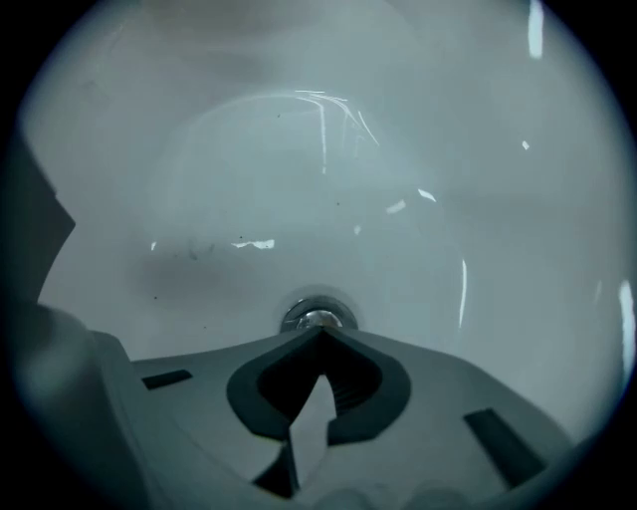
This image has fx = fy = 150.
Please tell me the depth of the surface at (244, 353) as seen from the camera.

Around 64 millimetres

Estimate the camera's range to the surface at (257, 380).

Around 50 millimetres

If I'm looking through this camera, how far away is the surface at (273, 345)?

Around 75 millimetres

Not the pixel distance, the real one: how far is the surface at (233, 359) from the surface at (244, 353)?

Around 7 millimetres

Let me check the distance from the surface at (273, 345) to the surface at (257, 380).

Around 26 millimetres

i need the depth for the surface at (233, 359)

Around 57 millimetres

